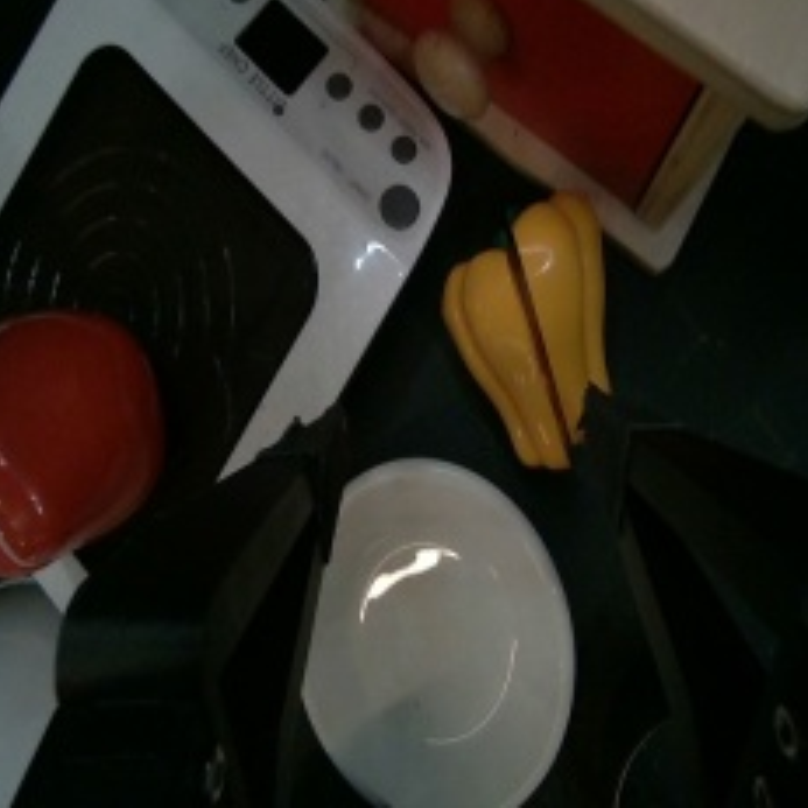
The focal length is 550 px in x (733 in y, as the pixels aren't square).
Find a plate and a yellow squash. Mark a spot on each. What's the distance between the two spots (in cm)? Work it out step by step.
Plate: at (442, 662), depth ≈ 18.6 cm
Yellow squash: at (561, 239), depth ≈ 16.4 cm
Difference across the image ≈ 11.0 cm
Depth difference = 18.6 - 16.4 = 2.2 cm
Total distance = sqrt(difference across the image^2 + depth difference^2) = sqrt(11.0^2 + 2.2^2) = 11.2 cm
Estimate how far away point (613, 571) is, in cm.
18.6
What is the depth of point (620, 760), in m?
0.180
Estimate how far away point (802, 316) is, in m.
0.186
